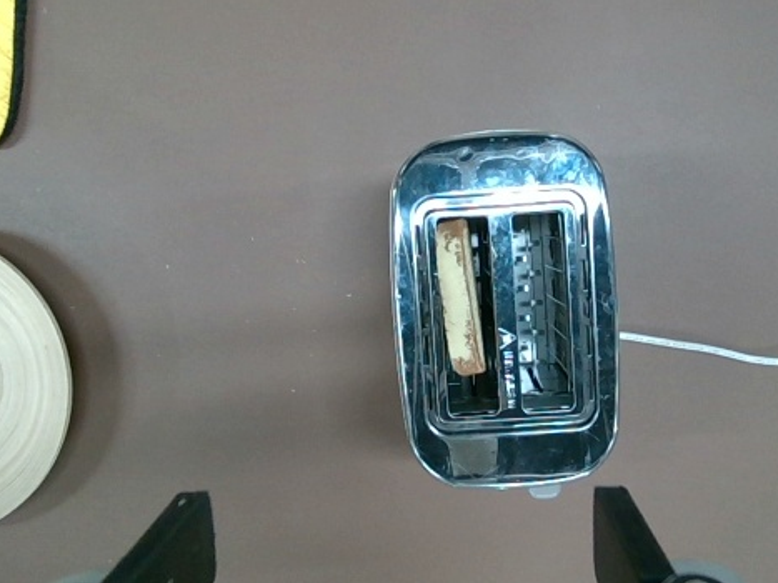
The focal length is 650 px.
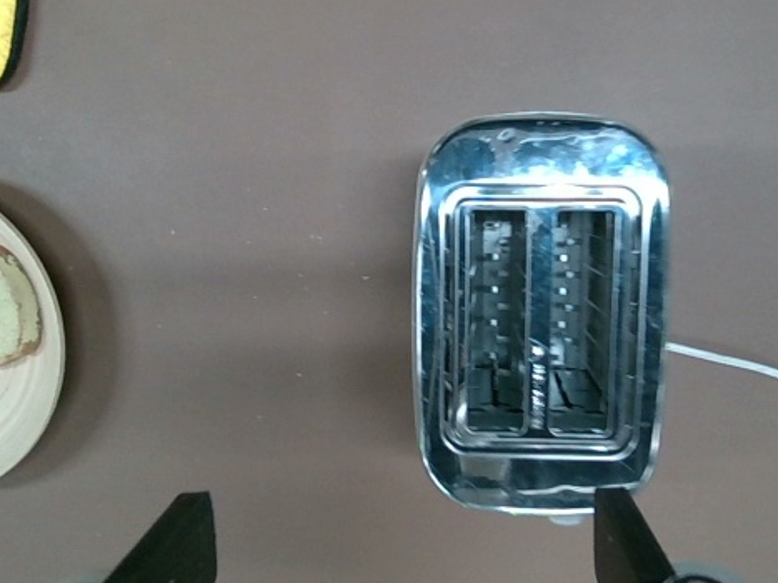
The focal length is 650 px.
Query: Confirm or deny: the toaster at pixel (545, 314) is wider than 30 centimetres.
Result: No
